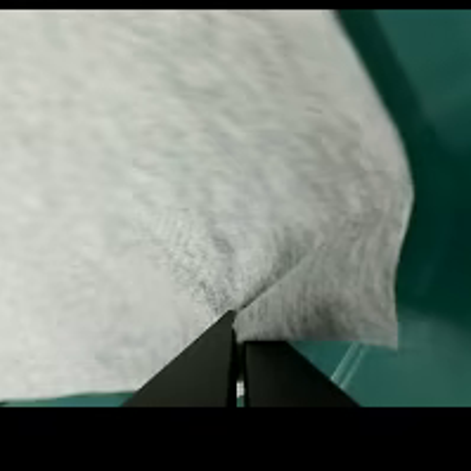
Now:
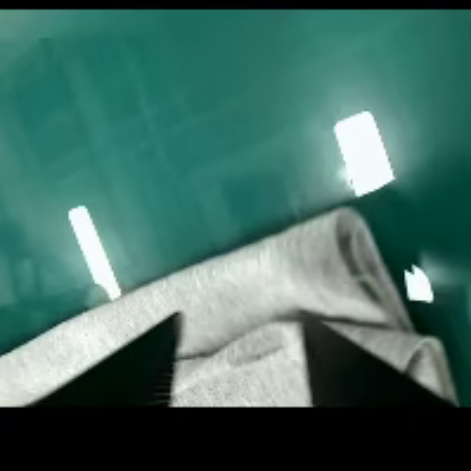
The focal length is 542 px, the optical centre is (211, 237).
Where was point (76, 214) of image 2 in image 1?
out of view
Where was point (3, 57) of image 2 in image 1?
out of view
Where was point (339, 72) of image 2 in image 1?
out of view
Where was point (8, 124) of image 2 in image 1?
out of view
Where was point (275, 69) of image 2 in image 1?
out of view
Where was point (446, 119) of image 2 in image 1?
out of view
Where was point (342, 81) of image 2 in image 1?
out of view
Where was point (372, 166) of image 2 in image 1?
out of view
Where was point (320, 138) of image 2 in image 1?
out of view
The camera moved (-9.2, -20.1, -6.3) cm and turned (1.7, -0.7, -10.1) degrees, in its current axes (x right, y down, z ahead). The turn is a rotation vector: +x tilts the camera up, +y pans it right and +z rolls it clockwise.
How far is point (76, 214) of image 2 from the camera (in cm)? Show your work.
Same point in image 1: out of view, so can't triangulate
Depth ≈ 30.5 cm
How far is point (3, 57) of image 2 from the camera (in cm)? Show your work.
Same point in image 1: out of view, so can't triangulate
Depth ≈ 29.9 cm
